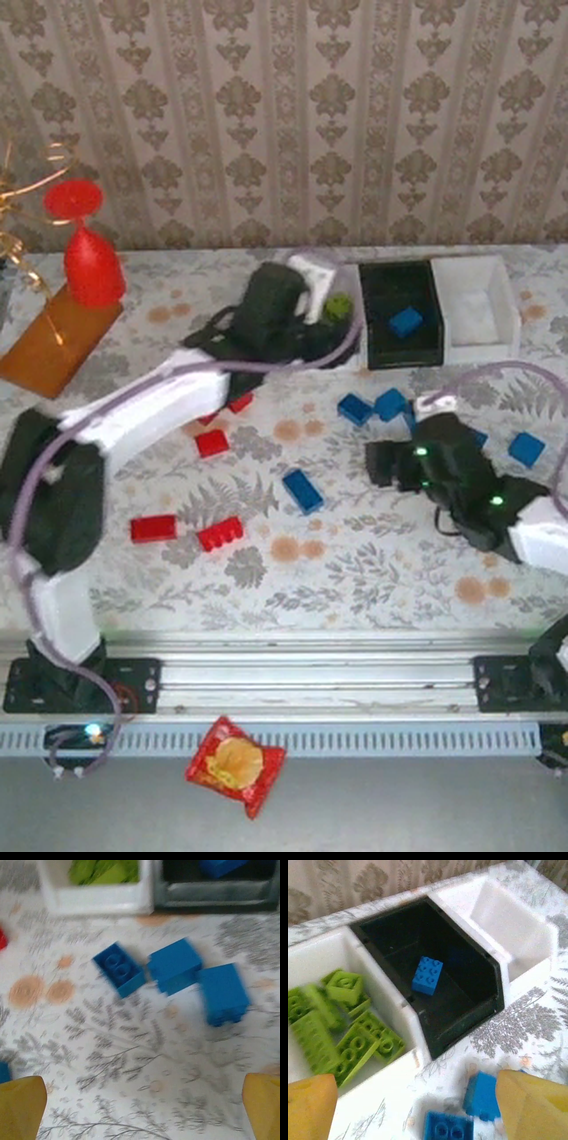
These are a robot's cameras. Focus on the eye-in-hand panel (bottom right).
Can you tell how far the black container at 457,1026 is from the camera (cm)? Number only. 25.9
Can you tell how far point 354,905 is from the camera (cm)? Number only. 40.6
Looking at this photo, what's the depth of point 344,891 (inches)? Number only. 14.7
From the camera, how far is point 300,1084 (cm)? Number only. 7.8
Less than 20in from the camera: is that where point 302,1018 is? Yes
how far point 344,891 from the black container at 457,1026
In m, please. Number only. 0.299
